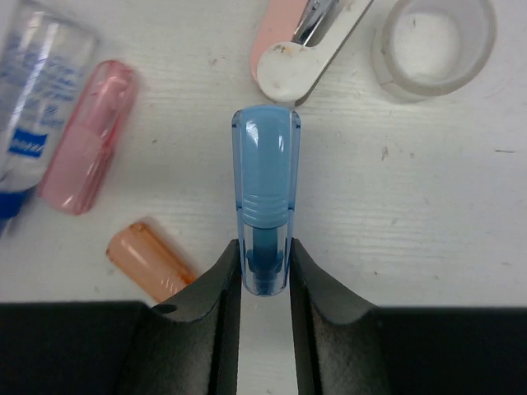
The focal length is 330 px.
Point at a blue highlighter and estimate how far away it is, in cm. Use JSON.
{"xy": [266, 131], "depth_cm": 12.0}
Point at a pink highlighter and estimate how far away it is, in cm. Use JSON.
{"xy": [72, 181], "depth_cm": 16.9}
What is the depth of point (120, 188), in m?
0.18
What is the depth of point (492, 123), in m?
0.17
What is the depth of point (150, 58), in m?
0.17
